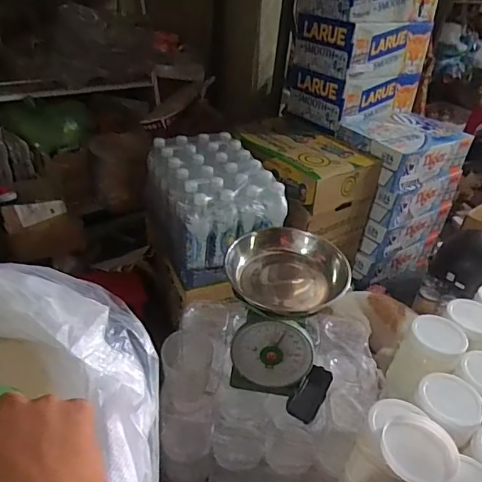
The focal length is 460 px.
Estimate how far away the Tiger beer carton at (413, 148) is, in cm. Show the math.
Edge pixels: (338, 129), (461, 168)
True size ~ 40.2 cm
Size in the image = sqrt((461 - 338)**2 + (168 - 129)**2) = 129 px
Depth = focal length * true size / size in the image = 460 * 40.2 / 129 = 143.3 cm
